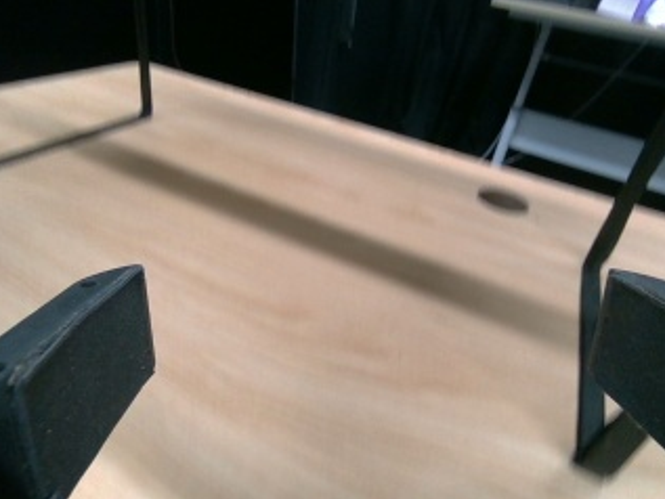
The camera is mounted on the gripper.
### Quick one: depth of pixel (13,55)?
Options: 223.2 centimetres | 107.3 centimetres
107.3 centimetres

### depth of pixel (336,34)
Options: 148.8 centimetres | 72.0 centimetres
148.8 centimetres

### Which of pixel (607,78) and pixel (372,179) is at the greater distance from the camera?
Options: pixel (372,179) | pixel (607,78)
pixel (607,78)

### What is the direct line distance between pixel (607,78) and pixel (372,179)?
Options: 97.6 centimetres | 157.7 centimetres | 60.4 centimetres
157.7 centimetres

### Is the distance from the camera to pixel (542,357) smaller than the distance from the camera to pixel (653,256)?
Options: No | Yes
Yes

